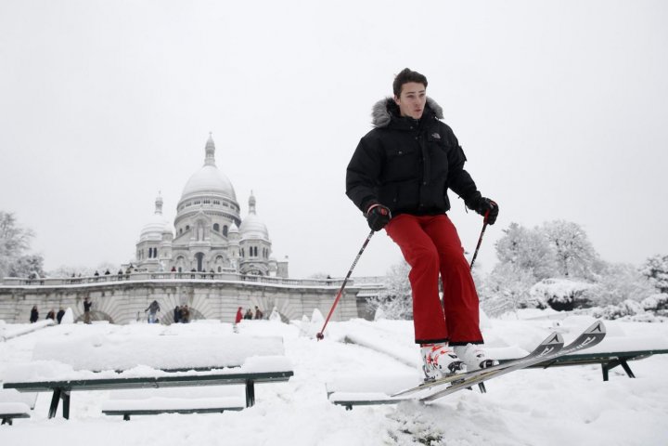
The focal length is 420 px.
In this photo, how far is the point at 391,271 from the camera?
4453 cm

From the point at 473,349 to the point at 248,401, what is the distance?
1.99 m

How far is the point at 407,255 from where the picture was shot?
322cm

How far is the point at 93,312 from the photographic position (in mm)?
31703

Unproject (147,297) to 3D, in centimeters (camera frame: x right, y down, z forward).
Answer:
(-1404, 561, 3147)

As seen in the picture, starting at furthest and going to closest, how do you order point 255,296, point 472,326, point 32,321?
point 255,296 → point 32,321 → point 472,326

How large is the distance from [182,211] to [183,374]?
65.9 m

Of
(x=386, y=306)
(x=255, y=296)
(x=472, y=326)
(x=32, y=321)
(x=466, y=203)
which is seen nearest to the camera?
(x=472, y=326)

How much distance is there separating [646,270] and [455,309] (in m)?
23.8

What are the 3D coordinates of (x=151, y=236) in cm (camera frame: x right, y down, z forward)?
(-2593, 191, 5959)

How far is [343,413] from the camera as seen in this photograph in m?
2.85

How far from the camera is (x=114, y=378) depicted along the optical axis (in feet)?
10.8

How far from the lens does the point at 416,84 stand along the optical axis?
347cm

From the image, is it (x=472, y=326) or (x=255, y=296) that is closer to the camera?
(x=472, y=326)

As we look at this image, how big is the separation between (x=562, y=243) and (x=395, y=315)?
24.4 meters

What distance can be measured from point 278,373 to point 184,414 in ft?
2.56

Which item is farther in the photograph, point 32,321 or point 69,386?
point 32,321

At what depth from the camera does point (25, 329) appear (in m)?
18.4

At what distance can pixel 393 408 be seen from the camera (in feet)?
10.00

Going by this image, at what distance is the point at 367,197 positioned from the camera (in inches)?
127

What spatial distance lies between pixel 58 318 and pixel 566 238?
50369 mm

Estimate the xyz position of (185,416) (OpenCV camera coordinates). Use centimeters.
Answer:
(-105, 136, 295)
